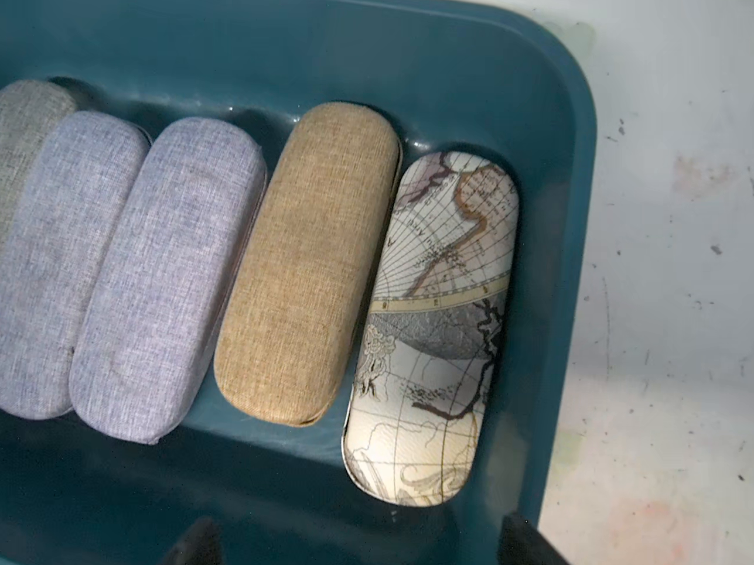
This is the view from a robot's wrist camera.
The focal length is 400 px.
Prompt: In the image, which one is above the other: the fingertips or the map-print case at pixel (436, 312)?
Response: the map-print case at pixel (436, 312)

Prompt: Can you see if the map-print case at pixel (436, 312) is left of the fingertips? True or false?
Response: false

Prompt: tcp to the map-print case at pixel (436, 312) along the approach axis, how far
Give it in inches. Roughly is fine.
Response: 4 in

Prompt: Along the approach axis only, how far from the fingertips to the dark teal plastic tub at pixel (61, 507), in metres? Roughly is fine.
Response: 0.06 m

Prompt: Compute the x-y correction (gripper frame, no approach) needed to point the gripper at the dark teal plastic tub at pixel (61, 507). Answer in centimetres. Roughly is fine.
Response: left: 14 cm; down: 8 cm

